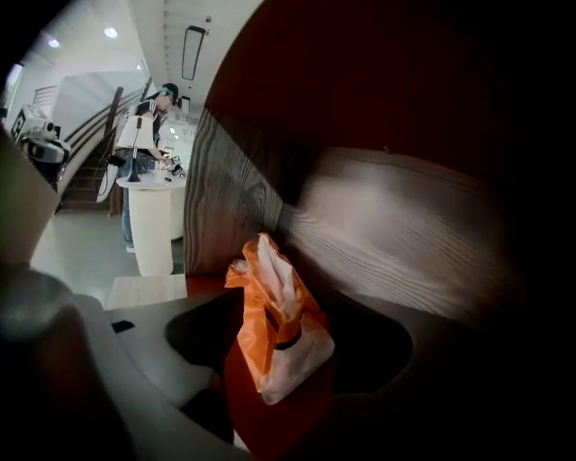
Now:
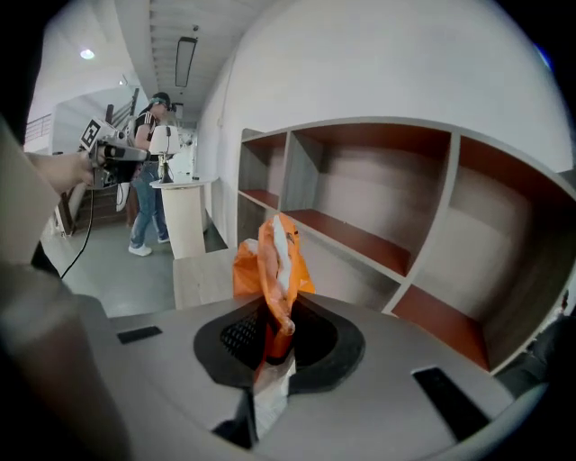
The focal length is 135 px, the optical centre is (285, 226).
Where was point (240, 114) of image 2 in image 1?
hidden
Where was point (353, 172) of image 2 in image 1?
[349, 217]
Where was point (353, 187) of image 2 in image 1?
[342, 255]
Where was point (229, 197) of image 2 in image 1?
hidden
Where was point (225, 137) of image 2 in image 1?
hidden
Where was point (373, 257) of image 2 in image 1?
out of view
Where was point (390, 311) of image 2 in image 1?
out of view
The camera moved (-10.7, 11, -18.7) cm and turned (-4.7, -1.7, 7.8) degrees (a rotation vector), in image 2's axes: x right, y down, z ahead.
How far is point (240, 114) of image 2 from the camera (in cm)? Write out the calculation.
Same point in image 1: hidden, so can't triangulate
Depth by eye: about 77.7 cm
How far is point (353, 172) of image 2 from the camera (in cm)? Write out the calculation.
Same point in image 1: (349, 217)
Lens distortion: too large to triangulate
Depth by eye: about 31.4 cm
